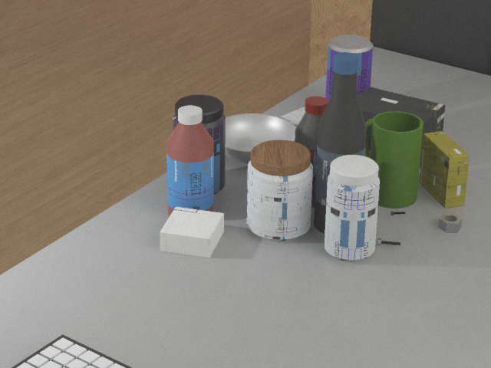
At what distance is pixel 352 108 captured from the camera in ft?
5.076

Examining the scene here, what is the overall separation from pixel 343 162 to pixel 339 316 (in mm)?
193

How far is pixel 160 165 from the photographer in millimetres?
3443

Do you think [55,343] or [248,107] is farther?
[248,107]

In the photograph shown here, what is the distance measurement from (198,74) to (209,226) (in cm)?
245.4

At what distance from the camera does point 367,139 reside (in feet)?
5.658

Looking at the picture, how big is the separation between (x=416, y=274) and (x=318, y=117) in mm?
244

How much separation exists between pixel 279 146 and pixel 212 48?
262.9 centimetres

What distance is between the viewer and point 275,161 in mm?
1559

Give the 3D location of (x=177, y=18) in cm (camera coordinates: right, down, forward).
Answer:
(-23.6, -57.6, 443.7)

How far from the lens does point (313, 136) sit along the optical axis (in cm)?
163.3

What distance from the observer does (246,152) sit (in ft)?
5.724

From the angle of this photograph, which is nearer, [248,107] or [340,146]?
[340,146]

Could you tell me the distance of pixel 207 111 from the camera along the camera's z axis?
5.401 ft

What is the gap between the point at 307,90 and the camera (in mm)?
2016

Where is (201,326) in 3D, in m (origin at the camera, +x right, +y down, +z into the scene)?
(-0.049, 0.159, 1.433)

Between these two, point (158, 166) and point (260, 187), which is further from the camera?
point (158, 166)
